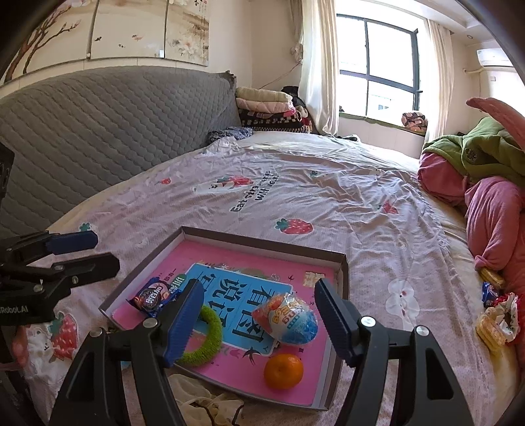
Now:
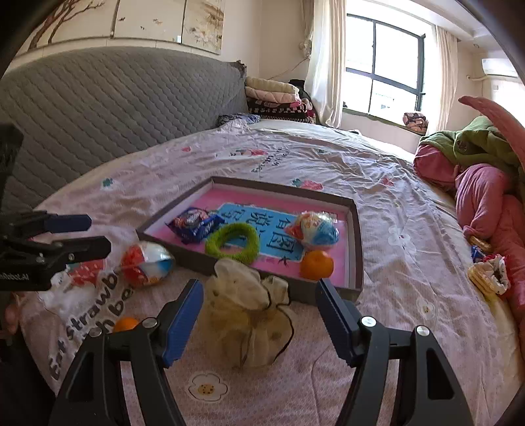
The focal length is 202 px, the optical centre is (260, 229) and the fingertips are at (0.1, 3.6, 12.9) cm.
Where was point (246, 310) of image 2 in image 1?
out of view
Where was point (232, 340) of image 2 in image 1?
out of view
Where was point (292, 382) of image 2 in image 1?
out of view
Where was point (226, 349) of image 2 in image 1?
out of view
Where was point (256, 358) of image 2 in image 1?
out of view
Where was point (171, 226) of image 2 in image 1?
[132, 303]
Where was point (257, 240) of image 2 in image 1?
[218, 331]
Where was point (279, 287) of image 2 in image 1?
[223, 418]
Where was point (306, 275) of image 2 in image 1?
[268, 383]
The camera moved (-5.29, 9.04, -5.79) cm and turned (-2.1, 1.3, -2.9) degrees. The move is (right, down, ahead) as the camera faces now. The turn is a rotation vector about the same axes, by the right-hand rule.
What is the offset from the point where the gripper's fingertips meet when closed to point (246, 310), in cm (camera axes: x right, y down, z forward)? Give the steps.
Same point in image 1: out of view, so can't triangulate
Depth ~ 14.9 cm
Right of the camera ~ -1.1 cm
Down from the camera ~ 6.3 cm
Offset = (right, down, depth) - fingertips = (-1.1, 6.3, 14.9) - (0.1, 3.6, 12.9) = (-1.2, 2.7, 2.0) cm
Between the fingers? no
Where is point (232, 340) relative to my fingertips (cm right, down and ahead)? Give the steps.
Same point in image 1: out of view, so can't triangulate
Depth ~ 13.8 cm
Right of the camera ~ -2.1 cm
Down from the camera ~ 8.6 cm
Offset = (right, down, depth) - fingertips = (-2.1, 8.6, 13.8) - (0.1, 3.6, 12.9) = (-2.2, 5.0, 0.9) cm
Between the fingers? no
